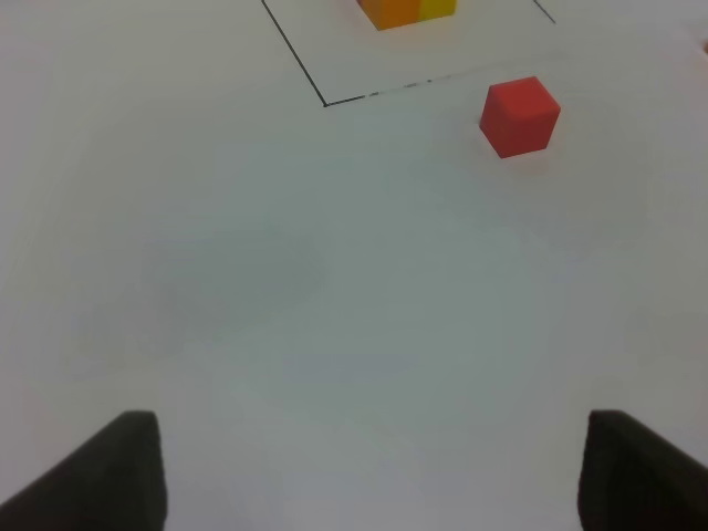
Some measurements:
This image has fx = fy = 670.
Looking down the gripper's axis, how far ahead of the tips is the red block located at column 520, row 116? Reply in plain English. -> The fingertips would draw even with the red block located at column 520, row 116 after a forward move of 37.9 cm.
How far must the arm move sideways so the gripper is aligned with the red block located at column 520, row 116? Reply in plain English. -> To line the gripper up with the red block located at column 520, row 116, it needs to move 11.2 cm right.
